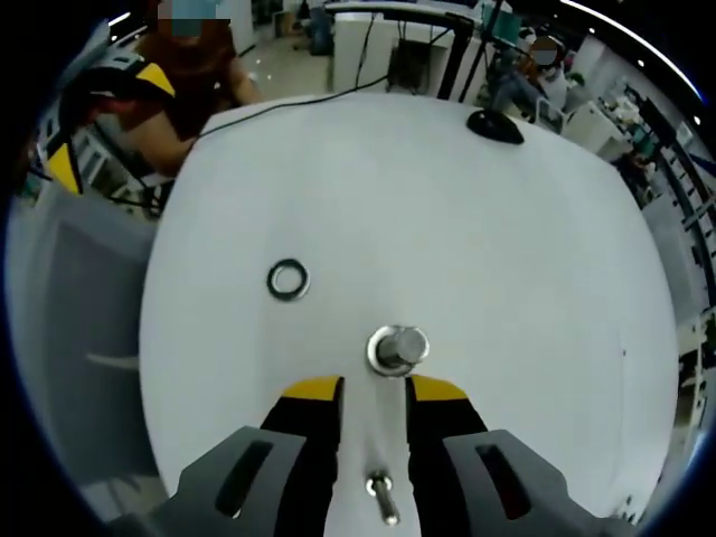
how about the spot at pixel (189, 206), is it farther than 44 cm from the camera
1. Yes 2. No
2

Which would the camera see as farther away: the spot at pixel (508, 329) or the large bolt at pixel (397, 350)?
1. the large bolt at pixel (397, 350) 2. the spot at pixel (508, 329)
2

What's the z-distance of the spot at pixel (463, 312) from the camera?
1. 18.3 cm 2. 12.8 cm
1

